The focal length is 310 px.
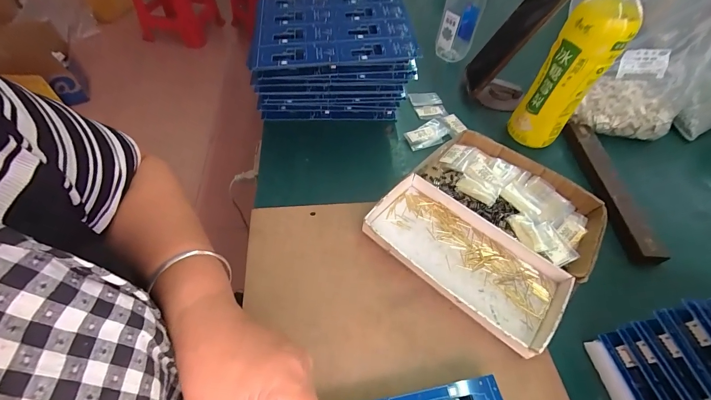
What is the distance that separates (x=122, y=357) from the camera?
6.14 inches

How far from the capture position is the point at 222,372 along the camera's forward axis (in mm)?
178

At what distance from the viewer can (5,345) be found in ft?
0.420

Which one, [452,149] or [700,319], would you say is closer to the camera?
[700,319]

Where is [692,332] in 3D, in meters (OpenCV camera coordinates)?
(0.233, 0.092, 0.217)

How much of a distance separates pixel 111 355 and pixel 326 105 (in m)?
0.360

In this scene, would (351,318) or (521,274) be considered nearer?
(351,318)

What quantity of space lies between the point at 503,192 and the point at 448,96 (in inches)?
16.66

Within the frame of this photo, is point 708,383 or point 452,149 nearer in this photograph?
point 708,383

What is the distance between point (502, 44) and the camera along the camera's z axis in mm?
509

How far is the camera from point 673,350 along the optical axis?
0.746ft

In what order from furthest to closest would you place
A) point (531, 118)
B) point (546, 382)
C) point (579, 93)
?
point (531, 118) > point (579, 93) > point (546, 382)

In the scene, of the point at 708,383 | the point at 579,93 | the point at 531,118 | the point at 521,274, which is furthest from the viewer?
the point at 531,118

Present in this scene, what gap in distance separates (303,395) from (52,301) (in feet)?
0.429

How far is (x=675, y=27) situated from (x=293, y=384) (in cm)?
54.8

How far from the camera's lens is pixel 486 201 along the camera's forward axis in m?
0.352

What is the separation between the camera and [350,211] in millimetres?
351

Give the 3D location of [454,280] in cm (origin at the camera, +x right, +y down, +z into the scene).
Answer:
(9.7, 7.9, 30.5)

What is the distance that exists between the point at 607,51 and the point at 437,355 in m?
0.341

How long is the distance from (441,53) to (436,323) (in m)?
0.492

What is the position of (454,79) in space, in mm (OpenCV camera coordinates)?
(214, -259, 677)

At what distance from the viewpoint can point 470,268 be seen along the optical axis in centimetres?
31.4

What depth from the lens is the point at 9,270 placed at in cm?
13.4
